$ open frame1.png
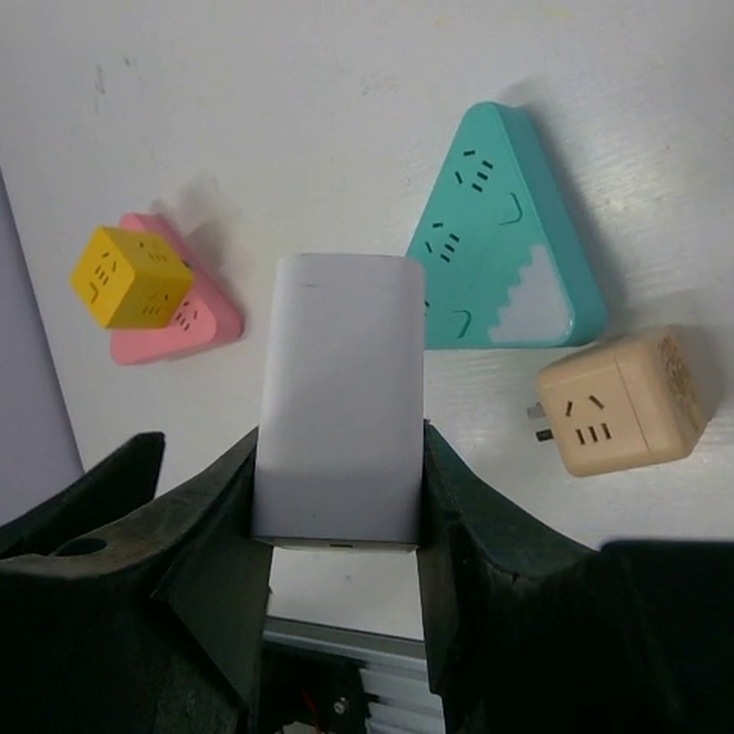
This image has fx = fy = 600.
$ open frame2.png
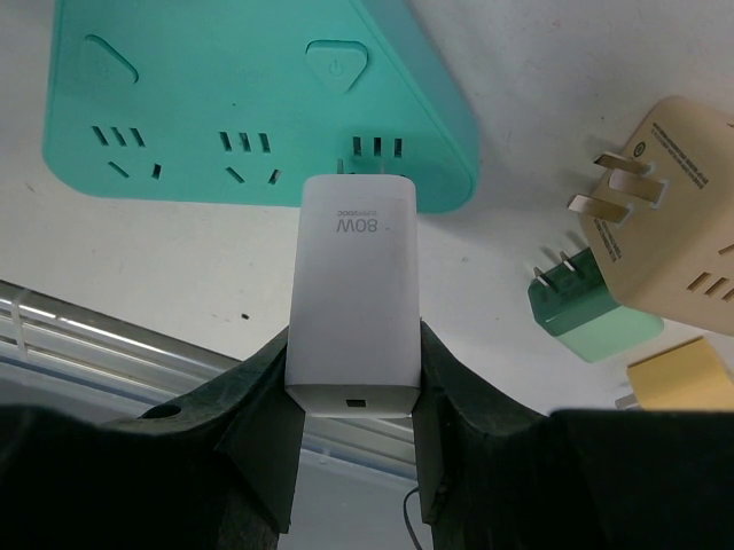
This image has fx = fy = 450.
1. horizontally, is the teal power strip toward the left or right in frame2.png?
Left.
